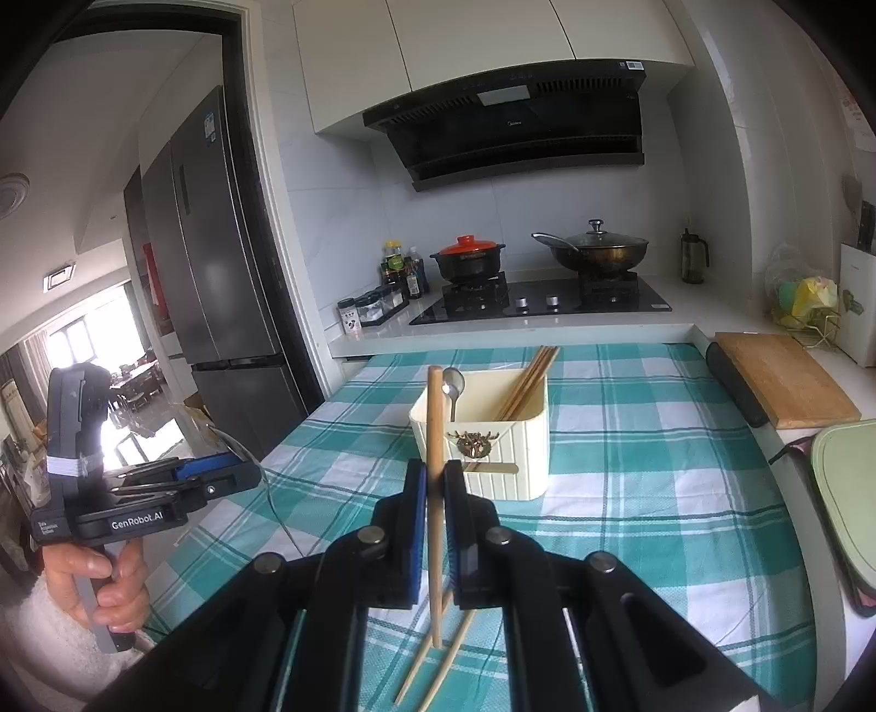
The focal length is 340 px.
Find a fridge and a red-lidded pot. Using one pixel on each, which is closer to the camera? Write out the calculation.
Fridge: at (235, 354), depth ≈ 116.7 cm
Red-lidded pot: at (470, 260), depth ≈ 98.8 cm
Compare the depths: 98.8 < 116.7
Closer to the camera: red-lidded pot
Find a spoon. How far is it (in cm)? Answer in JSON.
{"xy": [454, 382], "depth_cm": 47.5}
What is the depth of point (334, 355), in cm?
103.5
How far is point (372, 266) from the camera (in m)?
1.249
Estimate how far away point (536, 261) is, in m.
1.220
